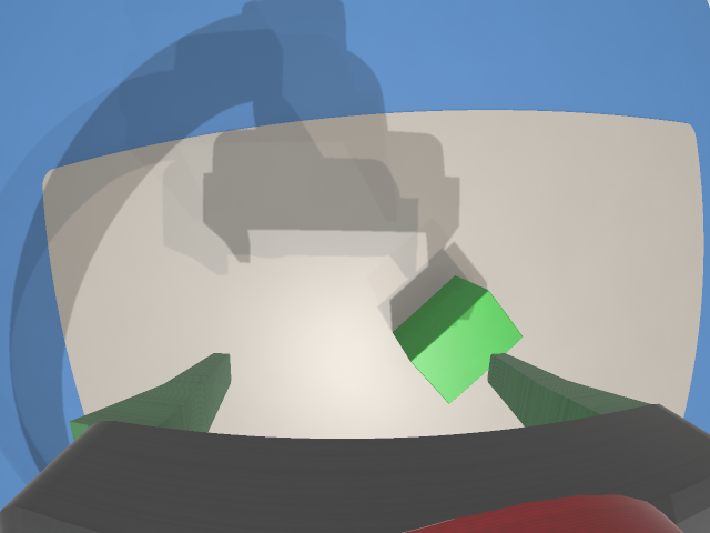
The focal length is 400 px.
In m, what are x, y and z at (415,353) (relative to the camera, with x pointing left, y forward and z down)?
(-0.029, 0.187, 0.041)

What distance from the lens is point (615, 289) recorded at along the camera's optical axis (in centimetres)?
24.6

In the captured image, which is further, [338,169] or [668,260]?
[668,260]

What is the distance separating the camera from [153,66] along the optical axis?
0.204 metres

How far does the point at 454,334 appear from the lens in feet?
0.605

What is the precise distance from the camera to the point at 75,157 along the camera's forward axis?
20.6 cm

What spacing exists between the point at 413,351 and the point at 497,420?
0.110 metres

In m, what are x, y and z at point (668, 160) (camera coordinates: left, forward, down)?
(-0.245, 0.239, -0.080)

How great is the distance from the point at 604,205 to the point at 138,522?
11.43 inches

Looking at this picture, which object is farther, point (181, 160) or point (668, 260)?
point (668, 260)

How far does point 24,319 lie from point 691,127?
53.7 cm

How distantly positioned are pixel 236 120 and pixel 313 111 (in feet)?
0.146

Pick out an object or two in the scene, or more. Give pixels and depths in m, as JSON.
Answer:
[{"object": "block", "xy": [456, 335], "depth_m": 0.185}]

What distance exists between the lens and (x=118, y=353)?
0.221 metres

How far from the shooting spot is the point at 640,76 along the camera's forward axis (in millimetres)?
232

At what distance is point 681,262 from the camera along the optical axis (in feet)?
0.820

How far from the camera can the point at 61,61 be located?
19.6cm

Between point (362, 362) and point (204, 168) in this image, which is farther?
point (362, 362)
